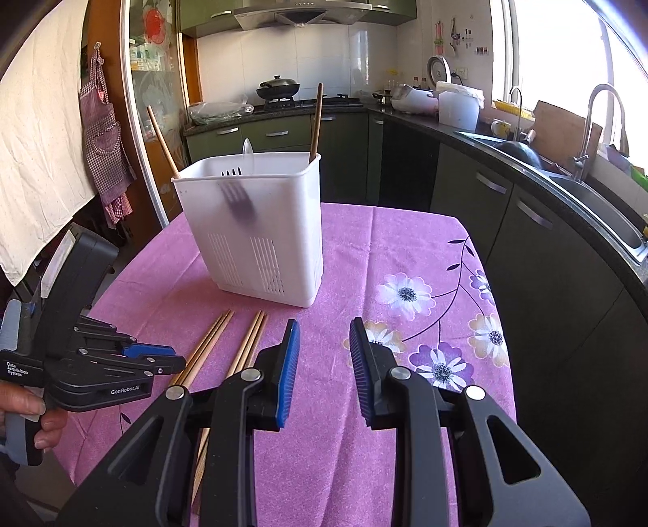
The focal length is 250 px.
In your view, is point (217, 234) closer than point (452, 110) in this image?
Yes

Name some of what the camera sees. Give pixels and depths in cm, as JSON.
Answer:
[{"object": "holder", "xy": [259, 227], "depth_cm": 21.4}, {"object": "fork", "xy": [239, 199], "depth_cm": 19.8}]

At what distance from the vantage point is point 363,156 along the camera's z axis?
5.552 ft

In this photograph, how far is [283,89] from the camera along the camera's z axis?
1.43 meters

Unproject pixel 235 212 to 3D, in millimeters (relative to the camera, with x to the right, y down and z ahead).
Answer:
(-77, -49, 210)

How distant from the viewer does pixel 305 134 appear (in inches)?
60.34

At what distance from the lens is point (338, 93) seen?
178.6 centimetres

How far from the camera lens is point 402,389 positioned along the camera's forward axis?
73 mm

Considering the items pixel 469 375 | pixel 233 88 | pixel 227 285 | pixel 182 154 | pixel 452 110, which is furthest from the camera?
pixel 233 88

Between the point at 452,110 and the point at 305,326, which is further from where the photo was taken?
the point at 452,110

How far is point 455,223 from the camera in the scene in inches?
16.09

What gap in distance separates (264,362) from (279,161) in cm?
19.5

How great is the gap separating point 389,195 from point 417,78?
39.32 inches

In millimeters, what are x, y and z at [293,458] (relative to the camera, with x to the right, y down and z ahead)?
(-23, 156, 159)

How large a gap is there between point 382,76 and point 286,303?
2326mm

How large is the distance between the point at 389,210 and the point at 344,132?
1387 mm

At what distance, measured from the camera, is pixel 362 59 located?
5.240 ft

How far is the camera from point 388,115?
1177mm
